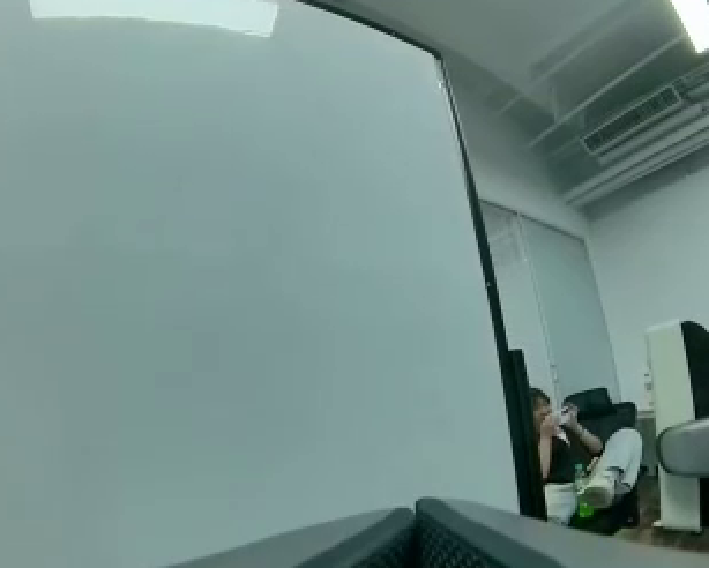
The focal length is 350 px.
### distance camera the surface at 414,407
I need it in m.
0.330

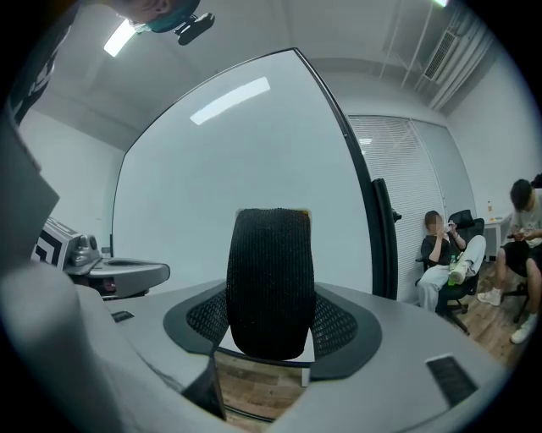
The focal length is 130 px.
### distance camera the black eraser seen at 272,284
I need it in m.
0.080

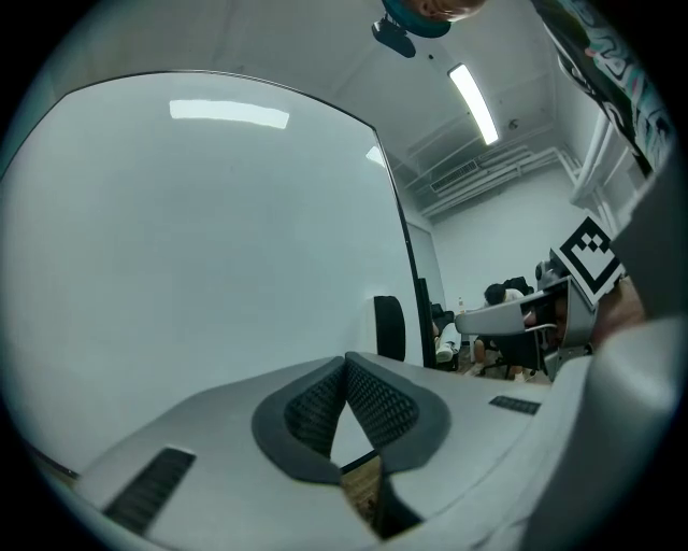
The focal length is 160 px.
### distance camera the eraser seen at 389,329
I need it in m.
0.233

